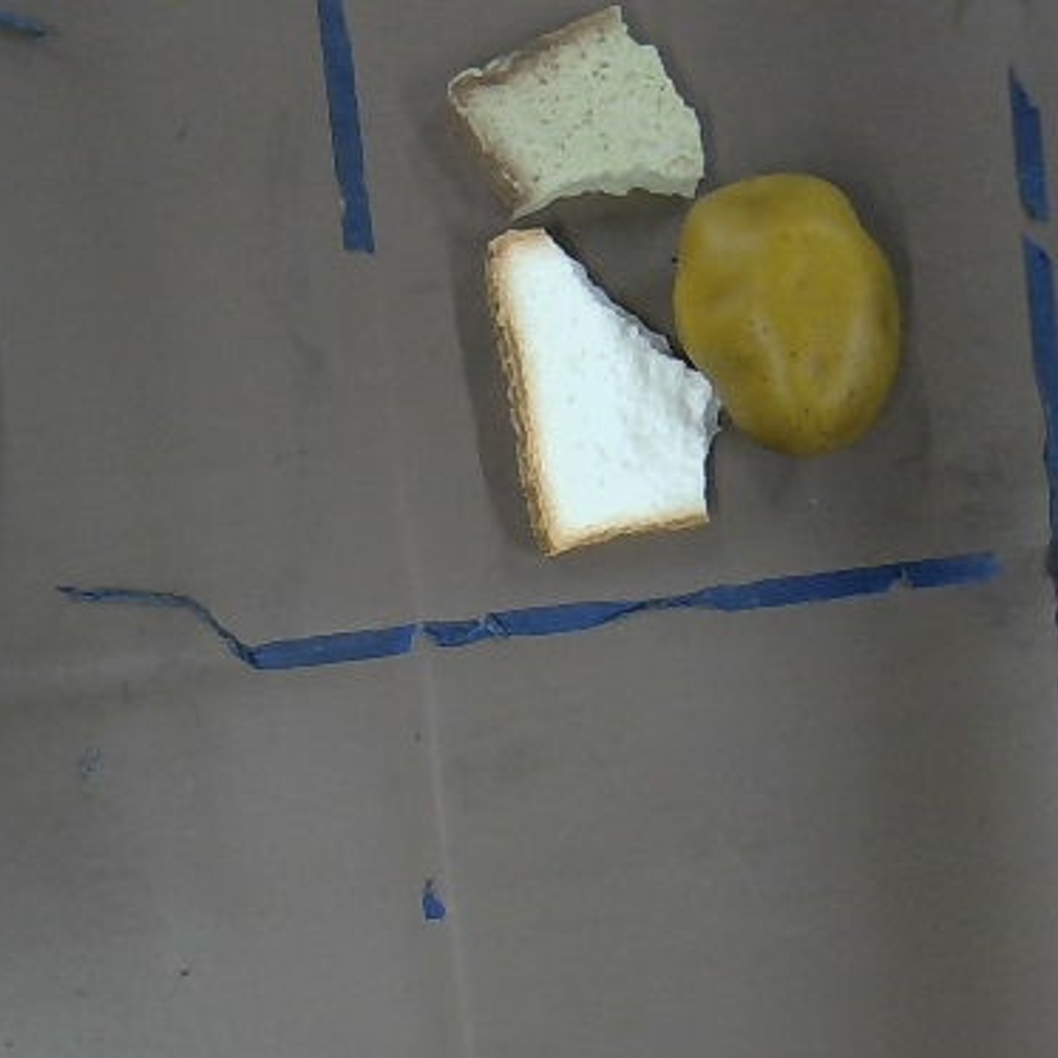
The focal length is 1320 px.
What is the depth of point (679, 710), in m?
0.473
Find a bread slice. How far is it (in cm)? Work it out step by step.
Pixel: (614, 418)
Edges: (509, 396), (685, 365)
Span in pixels = sqrt((685 - 509)^2 + (396 - 365)^2) = 179 px
Physical span: about 6.1 cm
Depth = focal length * physical span / span in pixels = 1320 * 6.1 / 179 = 45.0 cm
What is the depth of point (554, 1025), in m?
0.481
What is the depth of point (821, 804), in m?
0.478
